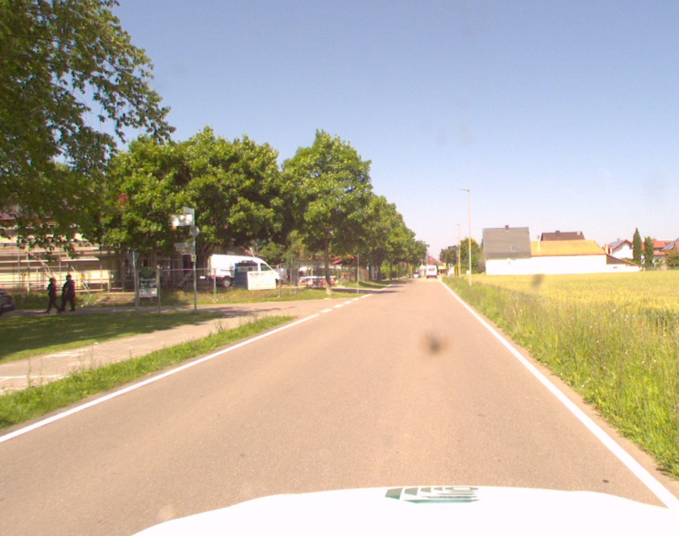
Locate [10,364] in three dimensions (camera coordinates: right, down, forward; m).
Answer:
(-5.68, 1.68, 11.12)

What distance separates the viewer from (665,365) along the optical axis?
5086 millimetres

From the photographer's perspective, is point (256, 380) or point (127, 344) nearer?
point (256, 380)

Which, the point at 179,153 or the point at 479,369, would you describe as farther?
the point at 179,153

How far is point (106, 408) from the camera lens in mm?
6955

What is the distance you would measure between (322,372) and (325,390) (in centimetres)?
134

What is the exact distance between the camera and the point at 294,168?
122ft

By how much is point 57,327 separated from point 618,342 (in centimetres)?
1977

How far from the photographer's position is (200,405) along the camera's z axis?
692cm

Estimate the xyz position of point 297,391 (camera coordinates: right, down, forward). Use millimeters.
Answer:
(-495, 1553, 7443)

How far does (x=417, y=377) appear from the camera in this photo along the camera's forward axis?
8.02 meters

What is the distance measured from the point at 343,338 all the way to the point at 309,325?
349cm

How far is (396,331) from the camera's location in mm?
14342

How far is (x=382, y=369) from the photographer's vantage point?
29.0ft

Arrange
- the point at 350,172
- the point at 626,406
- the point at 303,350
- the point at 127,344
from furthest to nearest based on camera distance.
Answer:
1. the point at 350,172
2. the point at 127,344
3. the point at 303,350
4. the point at 626,406

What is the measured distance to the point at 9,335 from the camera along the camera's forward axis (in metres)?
18.9

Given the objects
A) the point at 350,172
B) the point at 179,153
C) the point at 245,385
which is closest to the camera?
the point at 245,385

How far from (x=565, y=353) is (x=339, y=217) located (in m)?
31.3

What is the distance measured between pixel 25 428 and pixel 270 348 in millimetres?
5841

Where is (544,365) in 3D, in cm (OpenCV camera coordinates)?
(325, 152, 867)

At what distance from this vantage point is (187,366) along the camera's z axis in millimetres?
9898

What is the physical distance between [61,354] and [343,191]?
84.9 ft

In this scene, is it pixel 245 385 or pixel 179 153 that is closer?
pixel 245 385
